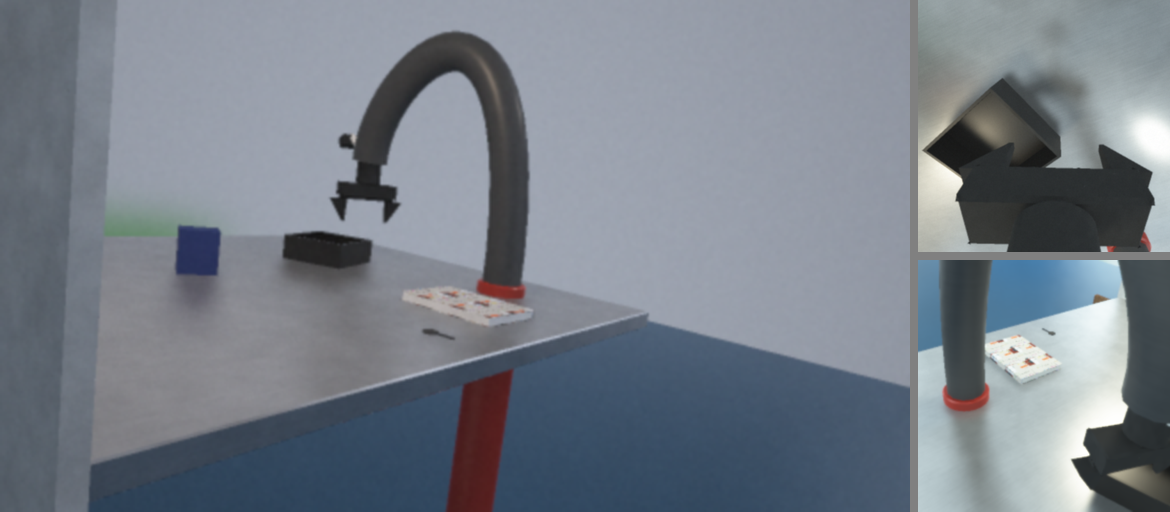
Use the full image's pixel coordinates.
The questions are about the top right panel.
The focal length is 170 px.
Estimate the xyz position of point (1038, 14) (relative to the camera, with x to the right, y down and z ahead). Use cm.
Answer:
(-0.6, -13.7, 18.4)

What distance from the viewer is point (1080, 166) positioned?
299 mm

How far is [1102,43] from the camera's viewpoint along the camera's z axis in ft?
0.640

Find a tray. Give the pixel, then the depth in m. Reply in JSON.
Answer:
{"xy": [997, 132], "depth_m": 0.271}

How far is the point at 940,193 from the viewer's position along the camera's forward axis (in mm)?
350

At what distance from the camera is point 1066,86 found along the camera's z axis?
22.8cm

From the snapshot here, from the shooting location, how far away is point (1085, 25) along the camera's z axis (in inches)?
7.32

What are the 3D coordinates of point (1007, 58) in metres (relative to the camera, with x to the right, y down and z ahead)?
(-0.047, -0.092, 0.214)

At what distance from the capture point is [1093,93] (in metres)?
0.230

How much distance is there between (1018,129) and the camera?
0.266 m

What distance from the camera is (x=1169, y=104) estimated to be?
9.06 inches
